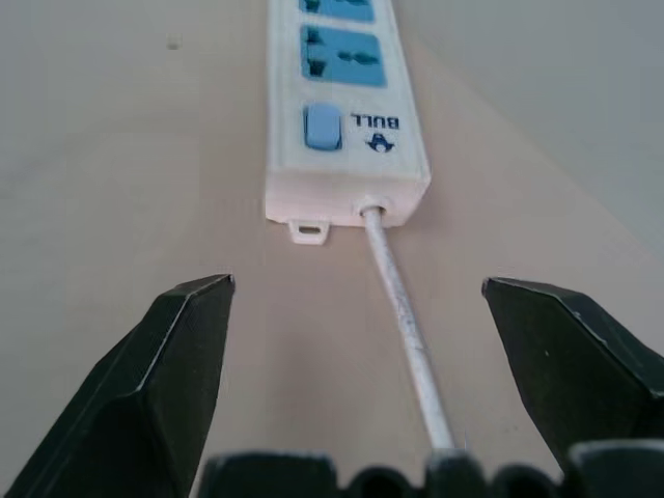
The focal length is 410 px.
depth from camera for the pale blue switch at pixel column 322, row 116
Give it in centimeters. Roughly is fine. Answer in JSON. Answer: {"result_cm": 15}
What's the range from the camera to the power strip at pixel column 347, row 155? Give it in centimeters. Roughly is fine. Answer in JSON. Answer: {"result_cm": 15}
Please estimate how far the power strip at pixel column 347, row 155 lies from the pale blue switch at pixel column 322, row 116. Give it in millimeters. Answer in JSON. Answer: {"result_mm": 18}
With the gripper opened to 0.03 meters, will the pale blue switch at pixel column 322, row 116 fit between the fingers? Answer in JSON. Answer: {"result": true}
